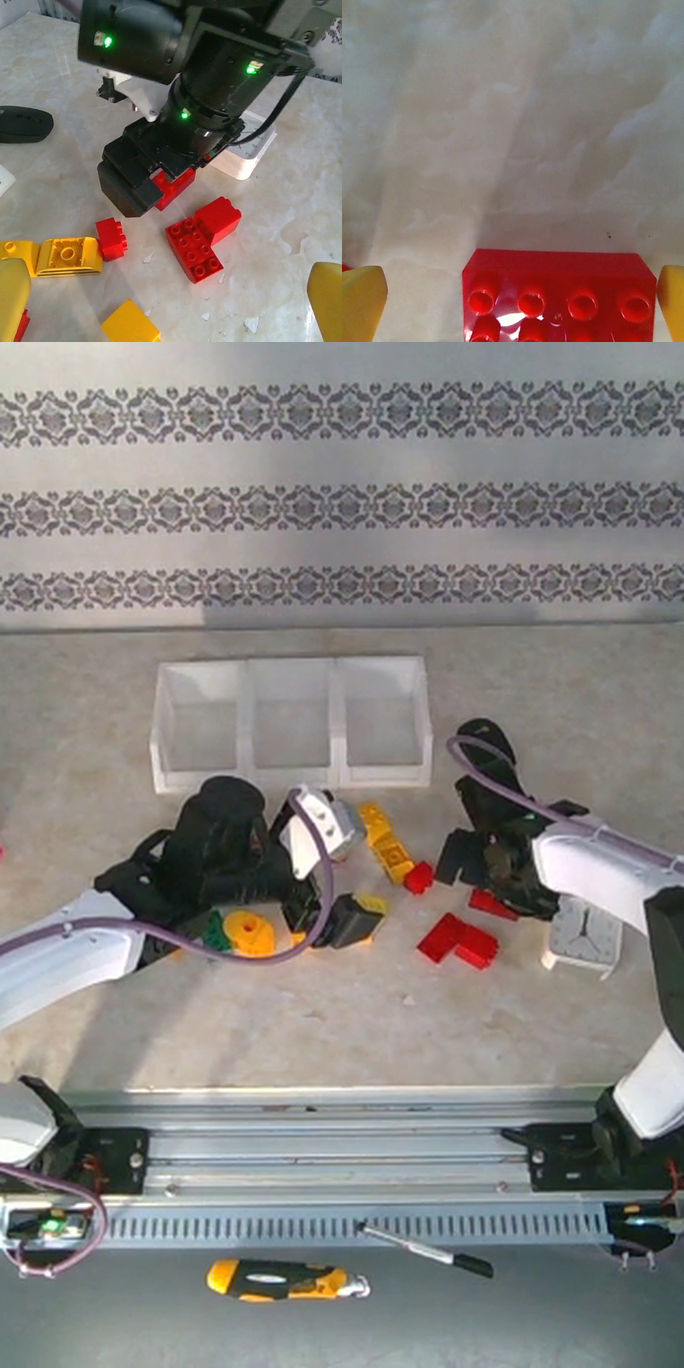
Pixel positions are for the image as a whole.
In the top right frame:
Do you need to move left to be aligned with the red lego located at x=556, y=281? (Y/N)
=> N
